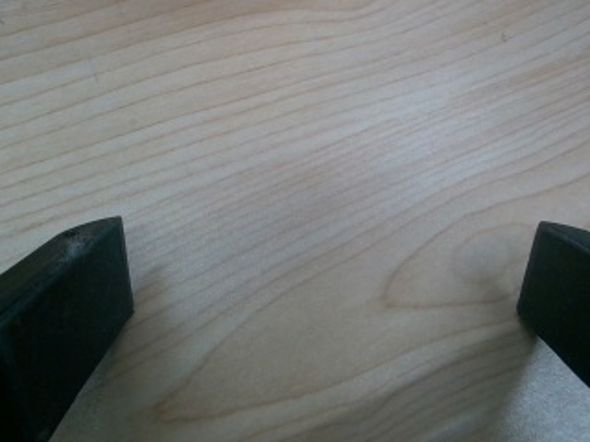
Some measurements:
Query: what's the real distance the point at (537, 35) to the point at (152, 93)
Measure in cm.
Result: 13.0 cm
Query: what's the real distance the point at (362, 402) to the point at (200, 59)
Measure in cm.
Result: 11.1 cm
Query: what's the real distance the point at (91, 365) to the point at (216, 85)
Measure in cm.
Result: 8.8 cm
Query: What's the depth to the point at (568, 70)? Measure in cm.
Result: 13.0 cm
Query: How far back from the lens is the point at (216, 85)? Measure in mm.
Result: 124 mm
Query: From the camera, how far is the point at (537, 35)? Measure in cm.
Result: 13.7 cm
